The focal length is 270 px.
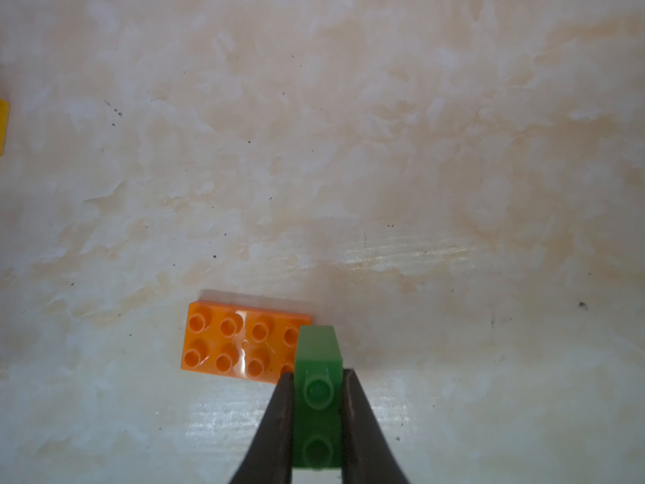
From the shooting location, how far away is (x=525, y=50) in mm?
157

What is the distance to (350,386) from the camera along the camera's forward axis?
0.081 metres

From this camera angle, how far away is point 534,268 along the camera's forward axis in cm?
14.9

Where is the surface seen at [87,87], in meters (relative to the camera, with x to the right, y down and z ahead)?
(-0.146, -0.089, 0.160)

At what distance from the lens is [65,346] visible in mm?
150

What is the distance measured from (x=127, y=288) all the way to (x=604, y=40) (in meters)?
0.303

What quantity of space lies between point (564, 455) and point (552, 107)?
0.560 ft

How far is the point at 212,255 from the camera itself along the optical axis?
0.152 metres

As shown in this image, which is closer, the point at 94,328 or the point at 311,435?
the point at 311,435

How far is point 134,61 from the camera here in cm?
16.1

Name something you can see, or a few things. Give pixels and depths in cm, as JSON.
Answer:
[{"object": "flat orange lego plate", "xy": [239, 345], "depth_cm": 14.0}, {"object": "small green lego brick", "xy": [317, 402], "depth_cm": 7.7}]

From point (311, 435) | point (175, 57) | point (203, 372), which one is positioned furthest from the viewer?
point (175, 57)

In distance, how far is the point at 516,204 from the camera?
0.151m

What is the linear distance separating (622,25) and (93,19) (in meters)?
0.318

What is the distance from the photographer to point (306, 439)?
2.73 inches

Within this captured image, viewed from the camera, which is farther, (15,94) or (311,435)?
(15,94)

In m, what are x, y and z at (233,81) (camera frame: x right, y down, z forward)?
(-0.054, -0.090, 0.158)

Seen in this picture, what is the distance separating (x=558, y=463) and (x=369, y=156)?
0.574 ft
